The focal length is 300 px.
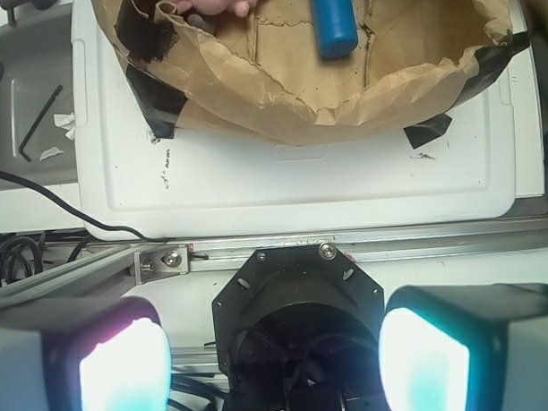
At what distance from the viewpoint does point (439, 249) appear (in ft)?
0.933

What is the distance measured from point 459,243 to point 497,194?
0.060m

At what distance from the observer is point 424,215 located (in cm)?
28.1

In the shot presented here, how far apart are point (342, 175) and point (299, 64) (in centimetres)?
11.2

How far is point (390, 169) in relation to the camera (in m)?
0.282

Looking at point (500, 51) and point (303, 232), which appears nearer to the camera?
point (500, 51)

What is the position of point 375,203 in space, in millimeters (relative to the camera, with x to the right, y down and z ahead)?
(96, -2, 282)

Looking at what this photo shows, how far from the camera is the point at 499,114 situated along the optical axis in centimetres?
27.8

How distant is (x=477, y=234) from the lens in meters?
0.284

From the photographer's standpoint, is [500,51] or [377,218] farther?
[377,218]

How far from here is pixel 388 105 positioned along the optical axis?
0.500ft

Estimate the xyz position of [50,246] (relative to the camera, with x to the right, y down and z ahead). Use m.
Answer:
(-0.243, 0.045, 0.301)

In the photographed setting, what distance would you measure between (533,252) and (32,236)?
534 millimetres

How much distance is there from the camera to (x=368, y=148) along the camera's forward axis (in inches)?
11.10

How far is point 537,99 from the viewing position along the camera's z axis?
27.7 cm

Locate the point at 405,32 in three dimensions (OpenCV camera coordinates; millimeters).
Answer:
(121, -159, 266)

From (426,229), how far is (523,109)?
0.155 meters

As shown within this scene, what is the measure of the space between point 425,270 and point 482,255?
60 millimetres

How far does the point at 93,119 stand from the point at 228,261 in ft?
0.649

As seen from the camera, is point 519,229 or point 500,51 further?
point 519,229

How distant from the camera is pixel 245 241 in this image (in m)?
0.287
